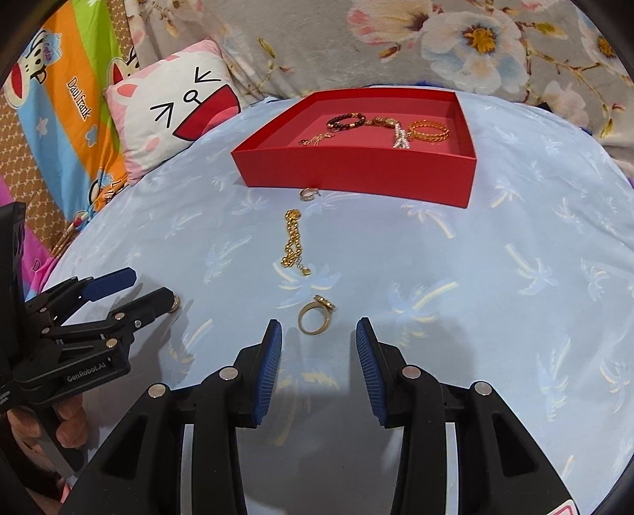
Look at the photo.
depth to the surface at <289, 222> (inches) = 8.3
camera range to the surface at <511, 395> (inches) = 3.5
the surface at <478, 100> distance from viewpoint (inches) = 11.3
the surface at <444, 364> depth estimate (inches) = 4.4
